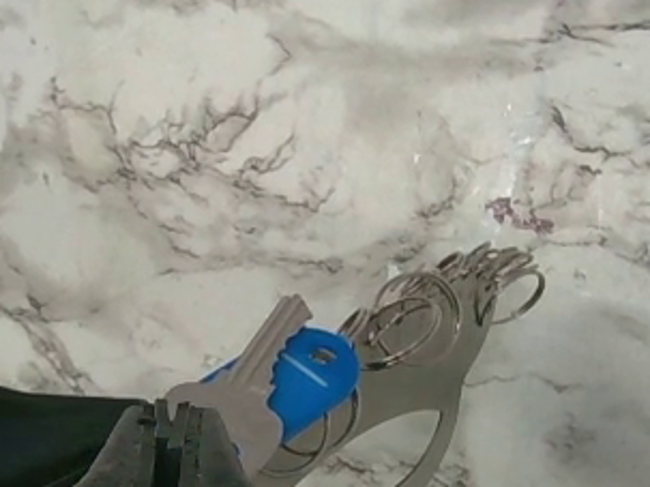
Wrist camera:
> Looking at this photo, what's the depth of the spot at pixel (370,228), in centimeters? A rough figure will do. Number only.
33
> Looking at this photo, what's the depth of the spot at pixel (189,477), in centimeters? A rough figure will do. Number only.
10
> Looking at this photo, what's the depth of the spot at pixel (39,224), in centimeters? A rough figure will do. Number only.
45
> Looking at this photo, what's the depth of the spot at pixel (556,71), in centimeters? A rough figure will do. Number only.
30
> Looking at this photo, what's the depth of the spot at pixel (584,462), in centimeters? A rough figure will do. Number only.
28
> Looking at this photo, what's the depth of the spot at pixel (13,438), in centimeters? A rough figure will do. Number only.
15
